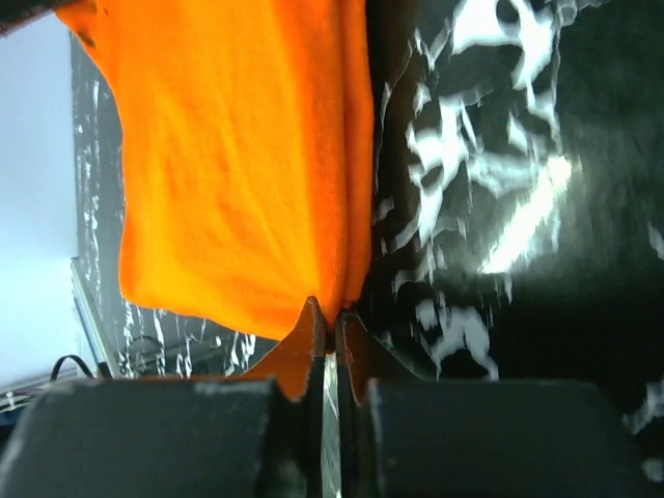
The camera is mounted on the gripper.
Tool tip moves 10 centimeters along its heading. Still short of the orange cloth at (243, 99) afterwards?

No.

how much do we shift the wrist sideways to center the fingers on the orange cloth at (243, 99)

Left: 3.7 centimeters.

